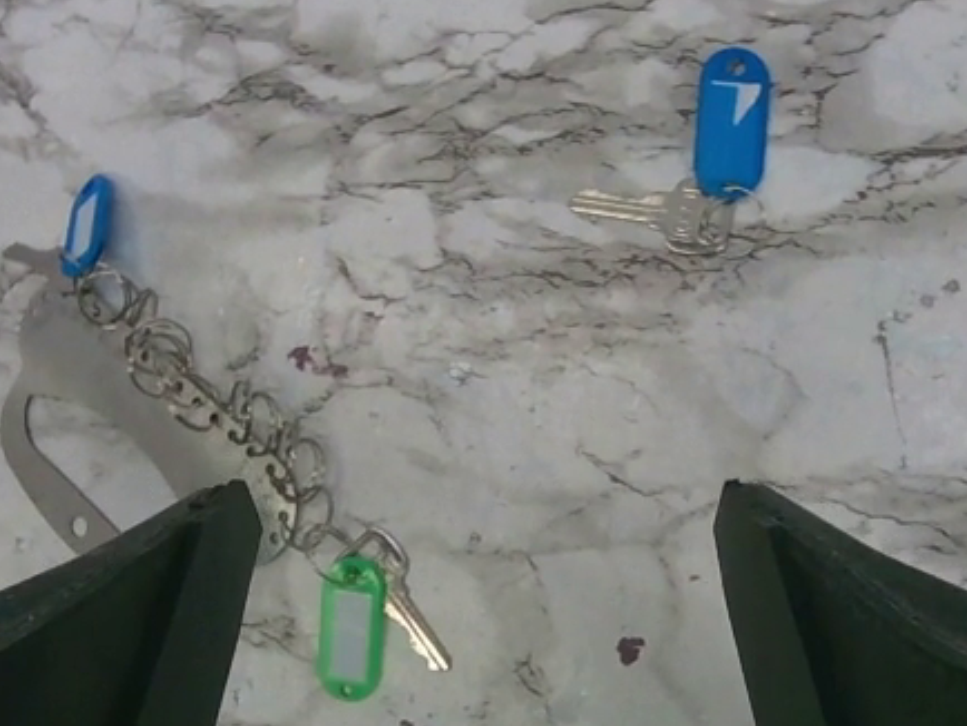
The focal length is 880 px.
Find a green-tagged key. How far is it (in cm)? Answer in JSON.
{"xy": [353, 593], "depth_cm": 29.8}
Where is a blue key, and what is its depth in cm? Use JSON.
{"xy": [734, 96], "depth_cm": 27.2}
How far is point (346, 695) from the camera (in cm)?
29.5
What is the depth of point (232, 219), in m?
0.329
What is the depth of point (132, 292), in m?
0.336
